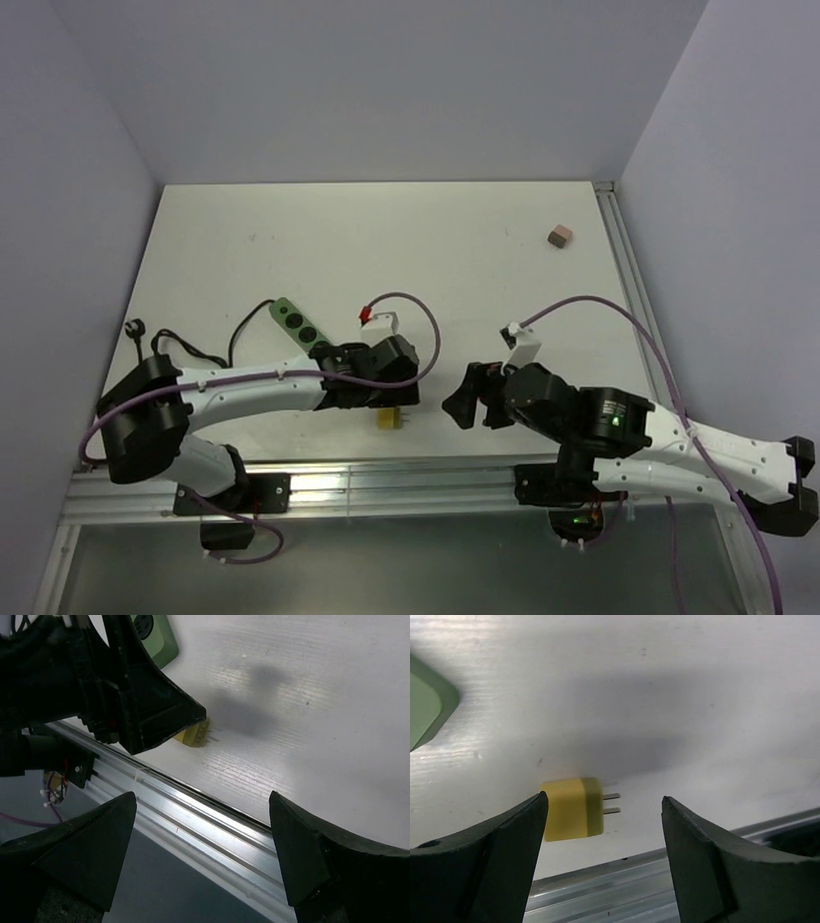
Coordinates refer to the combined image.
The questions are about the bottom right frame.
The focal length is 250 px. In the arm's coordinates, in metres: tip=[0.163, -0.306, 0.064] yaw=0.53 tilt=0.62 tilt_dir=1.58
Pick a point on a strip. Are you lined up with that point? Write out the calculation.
Strip: at (426, 705)
Where the gripper would land if it went straight down: (584, 771)
Offset right in the picture ≈ -0.087 m
Offset up in the picture ≈ 0.055 m
Picture right, in the arm's axes = (cos(yaw), sin(yaw)) = (cos(0.53), sin(0.53)) = (0.863, 0.506)
Picture up, in the arm's axes = (-sin(yaw), cos(yaw)) = (-0.506, 0.863)
Move = offset right × picture right + offset up × picture up = -0.087 × (0.863, 0.506) + 0.055 × (-0.506, 0.863) = (-0.103, 0.003) m
Target = tip + move = (0.163, -0.306) + (-0.103, 0.003) = (0.060, -0.303) m
Distance to move = √((-0.103)² + 0.003²) = 0.103 m
Lined up (within 0.02 m)? 0.103 ≥ 0.02, so no
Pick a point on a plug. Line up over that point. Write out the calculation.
Plug: at (572, 808)
Where the gripper would land if it went straight down: (584, 771)
Offset right in the picture ≈ -0.015 m
Offset up in the picture ≈ -0.017 m
Picture right, in the arm's axes = (cos(yaw), sin(yaw)) = (cos(0.53), sin(0.53)) = (0.863, 0.506)
Picture up, in the arm's axes = (-sin(yaw), cos(yaw)) = (-0.506, 0.863)
Move = offset right × picture right + offset up × picture up = -0.015 × (0.863, 0.506) + (-0.017) × (-0.506, 0.863) = (-0.004, -0.022) m
Target = tip + move = (0.163, -0.306) + (-0.004, -0.022) = (0.159, -0.328) m
Distance to move = √((-0.004)² + (-0.022)²) = 0.022 m
Lined up before the move (within 0.02 m)? 0.022 ≥ 0.02, so no
